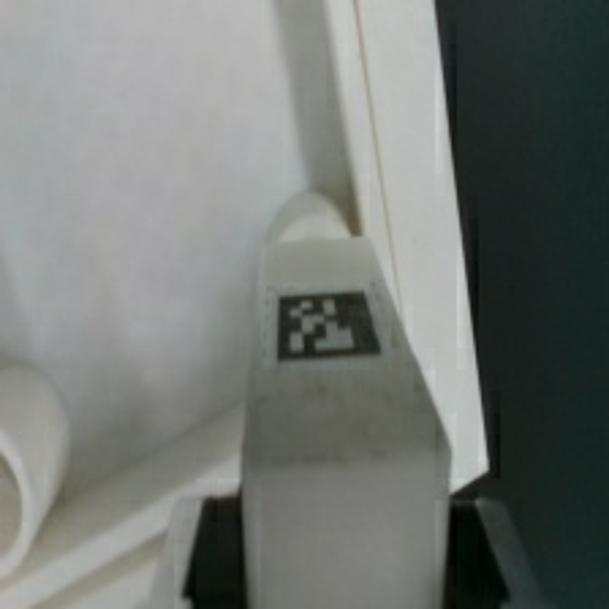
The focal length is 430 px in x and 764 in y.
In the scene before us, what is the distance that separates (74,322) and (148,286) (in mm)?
27

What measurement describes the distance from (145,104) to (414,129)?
0.289ft

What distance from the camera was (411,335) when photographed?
0.135m

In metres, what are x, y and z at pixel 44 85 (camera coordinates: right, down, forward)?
(-0.087, -0.040, 0.142)

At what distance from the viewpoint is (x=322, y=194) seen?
0.151 metres

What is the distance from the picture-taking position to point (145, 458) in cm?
16.0

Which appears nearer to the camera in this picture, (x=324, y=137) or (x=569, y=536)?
(x=324, y=137)

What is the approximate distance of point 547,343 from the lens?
6.53 inches

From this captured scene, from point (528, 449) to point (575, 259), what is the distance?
0.045 metres

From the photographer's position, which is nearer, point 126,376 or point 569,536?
point 126,376

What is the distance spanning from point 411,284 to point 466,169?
1.59 inches

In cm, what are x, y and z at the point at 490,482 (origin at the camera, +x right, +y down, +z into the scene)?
(7.4, 4.2, 17.5)

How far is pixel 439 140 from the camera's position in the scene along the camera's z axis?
0.126 meters

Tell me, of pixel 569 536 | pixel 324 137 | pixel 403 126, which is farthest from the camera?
pixel 569 536

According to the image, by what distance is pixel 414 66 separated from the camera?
12.2cm

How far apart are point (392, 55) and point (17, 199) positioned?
0.419 ft

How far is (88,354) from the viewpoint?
15.5cm

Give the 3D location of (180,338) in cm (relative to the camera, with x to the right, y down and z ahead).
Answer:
(-4.6, 0.8, 15.6)

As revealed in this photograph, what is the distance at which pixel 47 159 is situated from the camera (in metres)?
0.146

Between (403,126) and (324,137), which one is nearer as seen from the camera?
(403,126)

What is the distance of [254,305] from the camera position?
15.5 cm

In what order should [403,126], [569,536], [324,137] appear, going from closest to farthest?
[403,126]
[324,137]
[569,536]

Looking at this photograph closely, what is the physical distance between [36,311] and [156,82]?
63 mm
